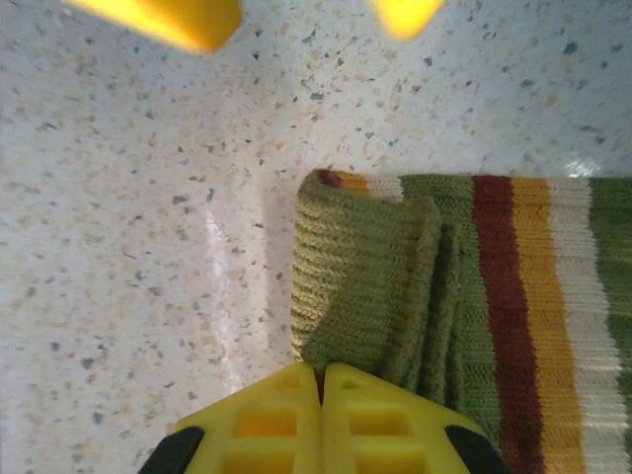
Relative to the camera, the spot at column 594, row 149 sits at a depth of one hundred five millimetres.
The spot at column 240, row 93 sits one hundred twenty-four millimetres from the camera.
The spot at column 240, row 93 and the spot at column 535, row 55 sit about ninety millimetres from each other.
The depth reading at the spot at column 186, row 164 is one hundred twenty-four millimetres.
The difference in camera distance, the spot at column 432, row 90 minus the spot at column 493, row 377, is twenty-one millimetres.
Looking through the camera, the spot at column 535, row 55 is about one hundred twelve millimetres away.
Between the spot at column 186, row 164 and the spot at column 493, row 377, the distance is one hundred seven millimetres.
